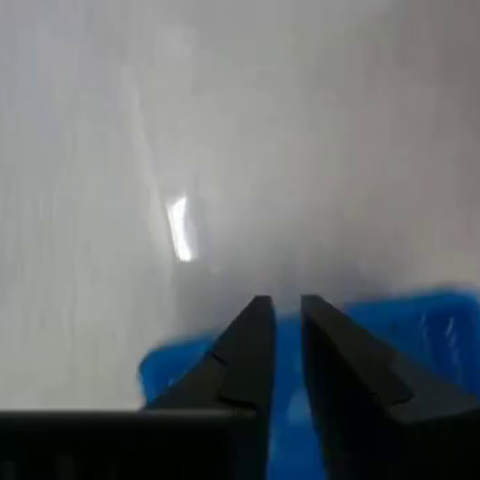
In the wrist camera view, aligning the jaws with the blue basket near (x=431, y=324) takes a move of 0.072 m to the right and 0.051 m down.
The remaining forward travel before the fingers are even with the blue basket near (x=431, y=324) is 0.085 m.
